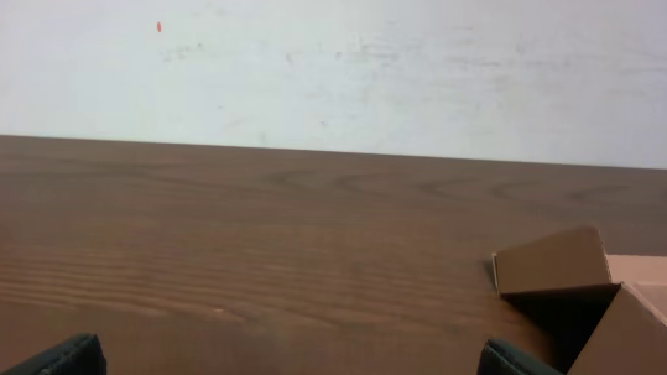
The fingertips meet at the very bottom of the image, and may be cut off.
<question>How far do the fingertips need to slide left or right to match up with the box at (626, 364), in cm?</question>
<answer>right 18.0</answer>
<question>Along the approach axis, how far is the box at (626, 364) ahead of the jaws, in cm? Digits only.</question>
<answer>8.4</answer>
